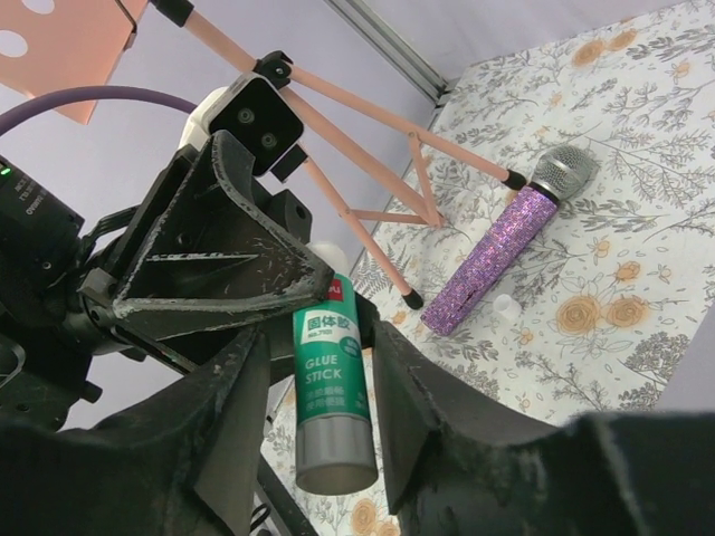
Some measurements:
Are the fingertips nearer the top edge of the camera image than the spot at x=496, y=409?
Yes.

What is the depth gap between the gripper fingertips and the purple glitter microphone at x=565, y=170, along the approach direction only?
Around 0.302 meters.

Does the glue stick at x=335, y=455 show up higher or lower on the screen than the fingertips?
Lower.

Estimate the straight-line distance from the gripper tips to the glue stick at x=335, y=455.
Around 0.045 meters.

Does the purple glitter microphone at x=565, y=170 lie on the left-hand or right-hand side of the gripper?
Right.

